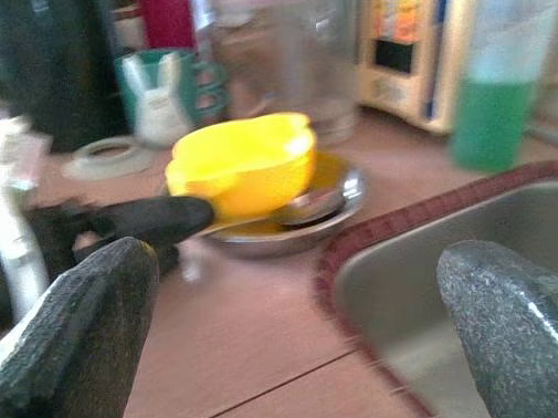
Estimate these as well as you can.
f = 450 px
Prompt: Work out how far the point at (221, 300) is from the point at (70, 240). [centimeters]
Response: 10.0 cm

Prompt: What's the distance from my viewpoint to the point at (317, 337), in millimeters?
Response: 248 mm

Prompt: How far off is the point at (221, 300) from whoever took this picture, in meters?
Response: 0.278 m

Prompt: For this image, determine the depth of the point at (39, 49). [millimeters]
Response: 451 mm

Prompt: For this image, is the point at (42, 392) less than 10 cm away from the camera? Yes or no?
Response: Yes

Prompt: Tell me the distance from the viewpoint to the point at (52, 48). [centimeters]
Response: 45.4 cm

